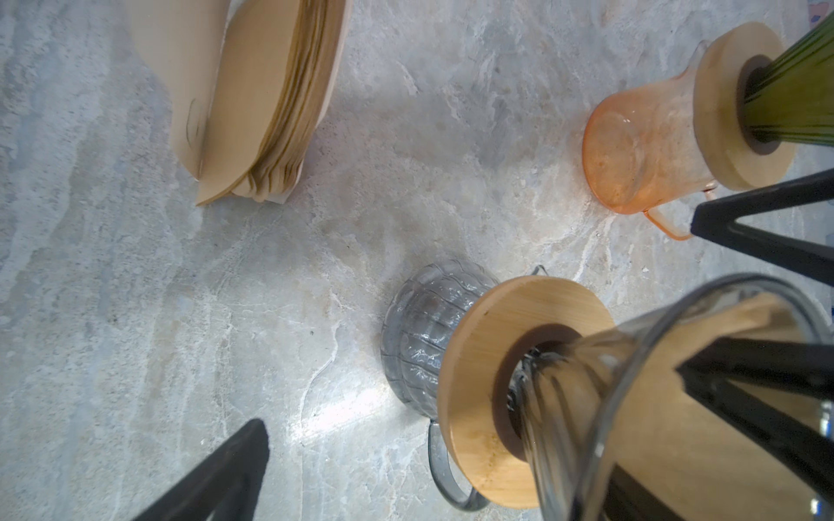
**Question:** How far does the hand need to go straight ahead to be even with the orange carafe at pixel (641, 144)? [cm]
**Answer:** 18 centimetres

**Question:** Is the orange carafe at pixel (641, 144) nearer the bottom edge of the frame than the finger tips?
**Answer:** no

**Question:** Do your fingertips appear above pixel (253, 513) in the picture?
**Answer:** yes

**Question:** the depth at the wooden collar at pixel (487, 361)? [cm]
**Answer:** 12 centimetres

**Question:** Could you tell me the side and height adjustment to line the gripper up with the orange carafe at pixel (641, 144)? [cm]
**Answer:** right by 18 centimetres, up by 7 centimetres

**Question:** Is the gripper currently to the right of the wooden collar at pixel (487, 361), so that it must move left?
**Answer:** no

